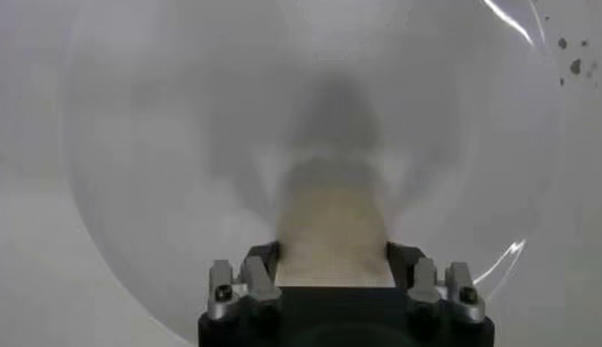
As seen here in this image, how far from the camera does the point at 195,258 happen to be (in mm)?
242

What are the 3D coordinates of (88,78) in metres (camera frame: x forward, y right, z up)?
(0.226, -0.128, 0.057)

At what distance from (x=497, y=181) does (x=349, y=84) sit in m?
0.12

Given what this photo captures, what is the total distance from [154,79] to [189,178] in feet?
0.22

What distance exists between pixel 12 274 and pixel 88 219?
0.08 m

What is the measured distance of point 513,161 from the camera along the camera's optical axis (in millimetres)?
253

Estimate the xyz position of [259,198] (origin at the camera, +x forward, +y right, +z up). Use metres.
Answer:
(0.251, -0.028, -0.017)

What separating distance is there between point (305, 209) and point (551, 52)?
0.703ft

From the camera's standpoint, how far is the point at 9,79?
9.37 inches

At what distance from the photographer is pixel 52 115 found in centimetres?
24.2

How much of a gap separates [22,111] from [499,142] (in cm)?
31.8

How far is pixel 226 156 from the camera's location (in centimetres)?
24.7

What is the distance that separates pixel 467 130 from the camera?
0.26 meters

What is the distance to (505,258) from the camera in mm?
261

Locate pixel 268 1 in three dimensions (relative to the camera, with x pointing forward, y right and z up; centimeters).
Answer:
(23.9, -2.1, 11.2)

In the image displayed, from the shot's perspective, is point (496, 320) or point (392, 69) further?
point (496, 320)

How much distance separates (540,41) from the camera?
0.24 metres

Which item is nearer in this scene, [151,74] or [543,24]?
[151,74]

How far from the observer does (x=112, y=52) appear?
22.7 centimetres
